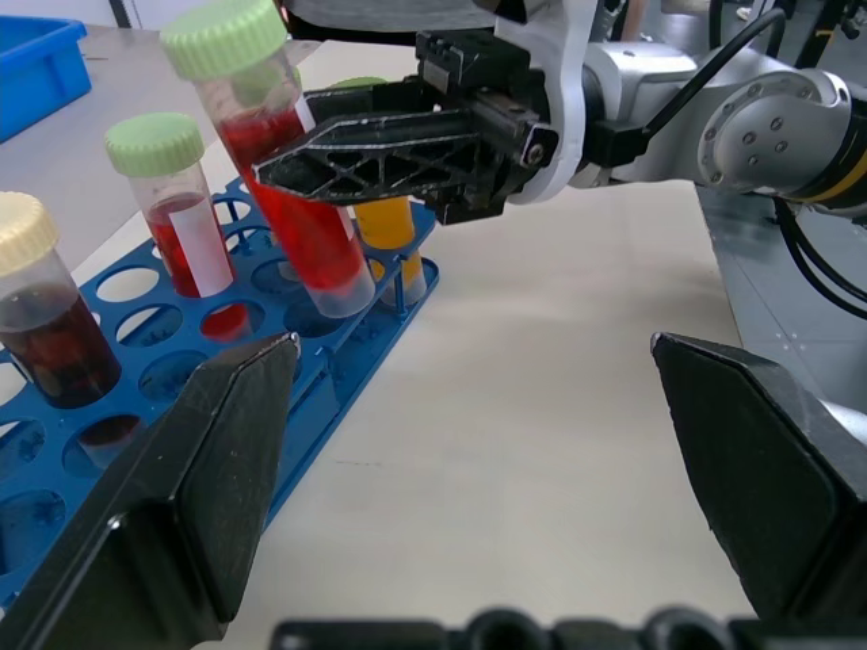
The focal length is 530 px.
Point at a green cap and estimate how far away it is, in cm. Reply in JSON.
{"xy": [152, 145], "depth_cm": 19.3}
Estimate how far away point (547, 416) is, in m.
0.243
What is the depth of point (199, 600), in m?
0.066
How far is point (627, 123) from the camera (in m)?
0.214
